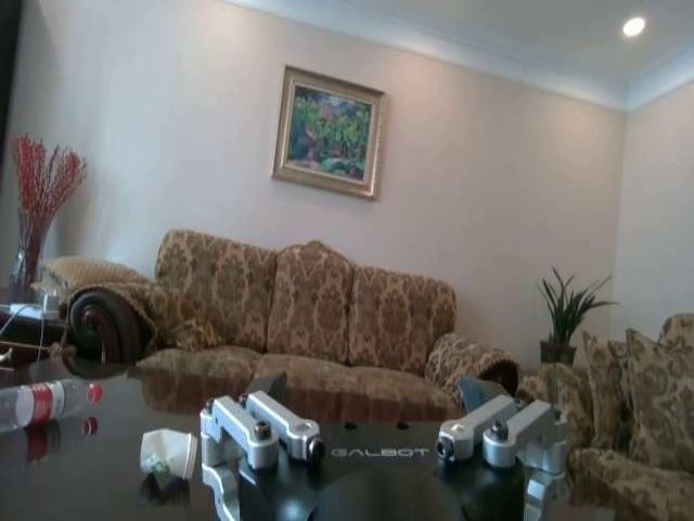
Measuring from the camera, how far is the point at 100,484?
2.039 ft

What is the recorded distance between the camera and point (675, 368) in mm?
1507

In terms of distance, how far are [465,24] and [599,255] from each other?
188.7 centimetres

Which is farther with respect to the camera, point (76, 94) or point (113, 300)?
point (76, 94)

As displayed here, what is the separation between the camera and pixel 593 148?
310.1 centimetres

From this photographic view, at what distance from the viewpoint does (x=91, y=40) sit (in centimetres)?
251.6

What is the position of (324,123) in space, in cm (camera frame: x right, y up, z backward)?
(-21.3, 82.9, -275.4)

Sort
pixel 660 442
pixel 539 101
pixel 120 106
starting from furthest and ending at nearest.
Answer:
pixel 539 101 → pixel 120 106 → pixel 660 442

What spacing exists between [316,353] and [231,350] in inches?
21.47

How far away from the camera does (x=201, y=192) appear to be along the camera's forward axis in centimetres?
260.8

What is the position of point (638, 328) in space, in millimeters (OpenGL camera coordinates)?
(2264, -378, -2779)

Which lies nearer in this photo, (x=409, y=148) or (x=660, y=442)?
(x=660, y=442)

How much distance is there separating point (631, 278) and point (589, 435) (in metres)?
1.949

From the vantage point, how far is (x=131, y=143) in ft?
8.337

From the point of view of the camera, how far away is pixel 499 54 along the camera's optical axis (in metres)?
2.949

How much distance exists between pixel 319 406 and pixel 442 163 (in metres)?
2.113

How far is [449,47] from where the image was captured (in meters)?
2.897
